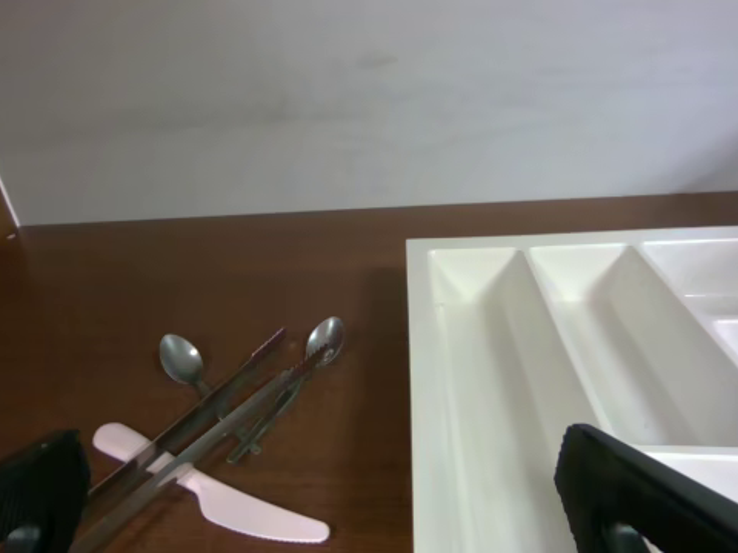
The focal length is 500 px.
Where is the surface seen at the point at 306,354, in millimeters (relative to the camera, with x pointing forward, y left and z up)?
(382, 49, -60)

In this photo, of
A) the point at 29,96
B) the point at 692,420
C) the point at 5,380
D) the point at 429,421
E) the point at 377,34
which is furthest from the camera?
the point at 29,96

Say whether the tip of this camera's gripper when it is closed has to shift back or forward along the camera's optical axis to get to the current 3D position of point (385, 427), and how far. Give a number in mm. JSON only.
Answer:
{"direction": "forward", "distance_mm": 222}

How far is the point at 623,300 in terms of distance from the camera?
1.316 ft

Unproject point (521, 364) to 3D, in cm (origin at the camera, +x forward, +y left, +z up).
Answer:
(36.4, -10.7, -6.3)

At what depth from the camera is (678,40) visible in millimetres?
523

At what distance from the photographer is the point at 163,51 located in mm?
547

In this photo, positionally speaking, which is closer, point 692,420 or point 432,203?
point 692,420

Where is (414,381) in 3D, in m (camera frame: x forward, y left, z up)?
(0.286, -0.025, -0.060)

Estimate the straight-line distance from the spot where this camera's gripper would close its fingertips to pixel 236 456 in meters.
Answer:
0.23

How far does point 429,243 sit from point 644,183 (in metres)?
0.32

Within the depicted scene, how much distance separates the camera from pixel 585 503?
0.09 metres

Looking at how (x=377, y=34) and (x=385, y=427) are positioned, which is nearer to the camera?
(x=385, y=427)

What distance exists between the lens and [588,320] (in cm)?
40.5

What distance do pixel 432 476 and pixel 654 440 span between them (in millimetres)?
153

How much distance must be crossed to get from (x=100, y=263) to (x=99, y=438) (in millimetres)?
288

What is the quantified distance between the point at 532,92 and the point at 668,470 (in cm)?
54.1

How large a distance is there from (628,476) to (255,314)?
15.12 inches

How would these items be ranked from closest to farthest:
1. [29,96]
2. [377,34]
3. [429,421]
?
[429,421] < [377,34] < [29,96]

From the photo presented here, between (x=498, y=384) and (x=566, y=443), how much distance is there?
0.862 feet

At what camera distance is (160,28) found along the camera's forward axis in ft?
1.76

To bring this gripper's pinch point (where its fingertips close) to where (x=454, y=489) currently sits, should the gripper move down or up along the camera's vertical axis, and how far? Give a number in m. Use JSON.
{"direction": "down", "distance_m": 0.085}

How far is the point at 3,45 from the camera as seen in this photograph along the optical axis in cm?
55.0

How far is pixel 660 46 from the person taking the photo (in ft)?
1.73

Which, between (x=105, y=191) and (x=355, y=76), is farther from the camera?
(x=105, y=191)

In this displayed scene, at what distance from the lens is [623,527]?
8.3cm

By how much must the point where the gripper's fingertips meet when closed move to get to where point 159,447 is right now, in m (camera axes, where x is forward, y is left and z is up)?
(0.214, 0.126, -0.076)
